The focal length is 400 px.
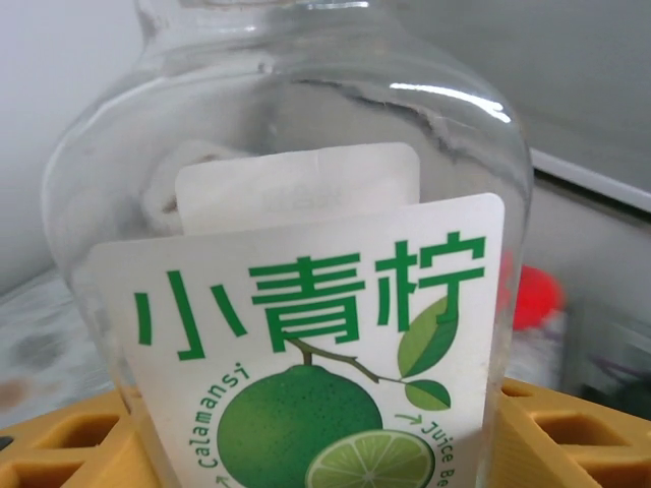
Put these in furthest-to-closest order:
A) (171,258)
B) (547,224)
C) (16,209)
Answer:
(547,224) → (16,209) → (171,258)

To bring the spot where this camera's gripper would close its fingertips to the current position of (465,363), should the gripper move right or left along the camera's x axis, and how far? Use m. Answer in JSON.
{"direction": "right", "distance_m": 0.020}

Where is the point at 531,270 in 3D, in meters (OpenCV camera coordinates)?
(0.338, 0.043, 0.639)

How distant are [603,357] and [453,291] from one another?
0.767 m

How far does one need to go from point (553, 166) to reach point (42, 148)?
31.49 inches

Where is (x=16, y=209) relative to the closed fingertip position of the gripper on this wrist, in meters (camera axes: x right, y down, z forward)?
(-0.419, -0.082, 0.450)

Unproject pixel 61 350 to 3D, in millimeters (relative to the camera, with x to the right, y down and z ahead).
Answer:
(-329, 134, 502)

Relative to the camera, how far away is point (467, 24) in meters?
0.660

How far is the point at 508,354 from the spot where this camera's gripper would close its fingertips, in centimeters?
61.6

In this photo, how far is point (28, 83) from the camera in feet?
1.601

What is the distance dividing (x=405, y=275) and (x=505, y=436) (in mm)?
34

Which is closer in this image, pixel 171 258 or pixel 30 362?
pixel 171 258

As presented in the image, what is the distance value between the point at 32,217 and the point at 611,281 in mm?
983

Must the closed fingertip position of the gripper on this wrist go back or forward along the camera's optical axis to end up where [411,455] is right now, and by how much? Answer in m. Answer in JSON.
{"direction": "back", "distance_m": 0.031}

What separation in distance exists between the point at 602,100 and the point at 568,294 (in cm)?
35.9

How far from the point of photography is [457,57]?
0.693 metres

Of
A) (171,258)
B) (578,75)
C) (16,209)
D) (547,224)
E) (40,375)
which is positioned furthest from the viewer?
(547,224)

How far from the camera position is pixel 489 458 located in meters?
0.065

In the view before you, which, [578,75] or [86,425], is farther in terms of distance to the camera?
[578,75]

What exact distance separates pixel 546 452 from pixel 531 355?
0.660m

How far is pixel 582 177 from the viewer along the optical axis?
0.679 m

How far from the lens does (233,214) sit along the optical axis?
4.9 cm

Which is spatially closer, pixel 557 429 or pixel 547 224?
pixel 557 429

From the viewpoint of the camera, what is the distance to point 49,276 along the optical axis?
1.915 feet

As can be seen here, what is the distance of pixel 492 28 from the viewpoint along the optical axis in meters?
0.645

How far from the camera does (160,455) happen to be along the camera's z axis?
61 millimetres

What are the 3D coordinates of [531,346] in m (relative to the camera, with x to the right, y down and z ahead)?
(0.340, 0.165, 0.643)
